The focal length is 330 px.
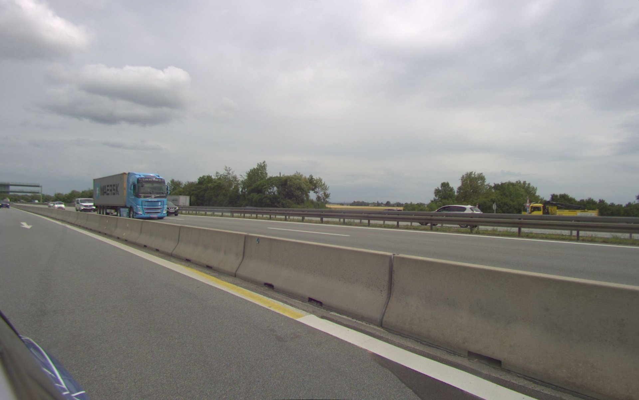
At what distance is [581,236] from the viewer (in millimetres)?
14628

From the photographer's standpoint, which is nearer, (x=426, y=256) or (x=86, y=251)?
(x=426, y=256)

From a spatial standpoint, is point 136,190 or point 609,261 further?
point 136,190

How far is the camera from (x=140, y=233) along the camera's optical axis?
11.7 metres

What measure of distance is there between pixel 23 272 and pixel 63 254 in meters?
2.90

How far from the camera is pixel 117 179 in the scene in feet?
99.6

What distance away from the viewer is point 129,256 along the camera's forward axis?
9.04 meters

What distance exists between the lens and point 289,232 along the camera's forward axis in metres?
16.7

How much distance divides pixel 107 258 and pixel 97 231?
28.7 ft

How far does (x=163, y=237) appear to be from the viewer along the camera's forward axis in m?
10.0

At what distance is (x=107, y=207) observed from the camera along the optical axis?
111 feet

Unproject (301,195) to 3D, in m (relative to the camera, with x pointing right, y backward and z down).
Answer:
(-2.89, -70.32, -0.65)

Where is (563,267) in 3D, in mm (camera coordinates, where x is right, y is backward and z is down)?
(5670, -7562, 1510)

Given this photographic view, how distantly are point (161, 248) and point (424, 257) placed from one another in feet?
24.4

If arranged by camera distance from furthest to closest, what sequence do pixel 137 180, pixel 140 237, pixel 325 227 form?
pixel 137 180, pixel 325 227, pixel 140 237

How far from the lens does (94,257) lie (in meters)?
9.02

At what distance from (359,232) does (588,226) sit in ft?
29.7

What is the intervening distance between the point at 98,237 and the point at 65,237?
1537 millimetres

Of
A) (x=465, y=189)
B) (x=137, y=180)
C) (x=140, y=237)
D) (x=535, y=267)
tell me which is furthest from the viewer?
(x=465, y=189)

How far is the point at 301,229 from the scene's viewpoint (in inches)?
714

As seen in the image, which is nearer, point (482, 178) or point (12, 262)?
point (12, 262)

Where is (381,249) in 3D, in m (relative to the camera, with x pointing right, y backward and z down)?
(2.12, -10.53, 1.55)

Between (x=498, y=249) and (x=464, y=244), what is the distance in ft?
5.06
